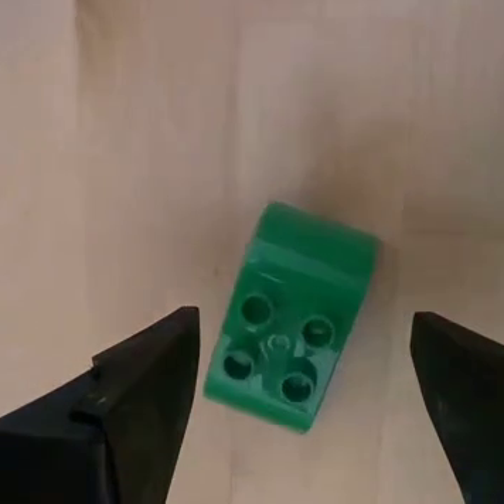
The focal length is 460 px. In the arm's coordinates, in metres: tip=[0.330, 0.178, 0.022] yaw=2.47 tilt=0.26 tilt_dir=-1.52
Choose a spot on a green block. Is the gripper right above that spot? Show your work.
Green block: pixel (303, 278)
Going straight down, the gripper lands at: (314, 328)
Error right in the picture ≈ -0.003 m
Error up in the picture ≈ 0.013 m
Picture right, in the arm's axes = (cos(yaw), sin(yaw)) = (cos(2.47), sin(2.47)) = (-0.783, 0.622)
Picture up, in the arm's axes = (-sin(yaw), cos(yaw)) = (-0.622, -0.783)
Move = error right * picture right + error up * picture up = -0.003 * (-0.783, 0.622) + 0.013 * (-0.622, -0.783) = (-0.006, -0.012) m
Target = tip + move = (0.330, 0.178) + (-0.006, -0.012) = (0.324, 0.166) m
Length of the move = sqrt((-0.006)^2 + (-0.012)^2) = 0.013 m
Lined up (within 0.02 m)? 0.013 < 0.02, so yes
